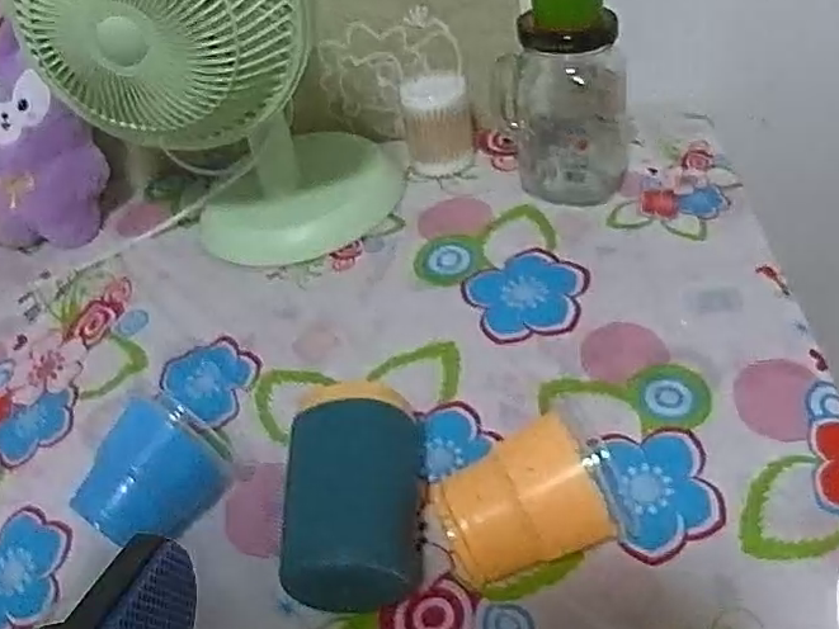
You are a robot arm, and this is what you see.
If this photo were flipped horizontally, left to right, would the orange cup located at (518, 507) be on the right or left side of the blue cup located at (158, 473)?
left
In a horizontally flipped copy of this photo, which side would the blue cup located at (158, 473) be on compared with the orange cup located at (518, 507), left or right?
right
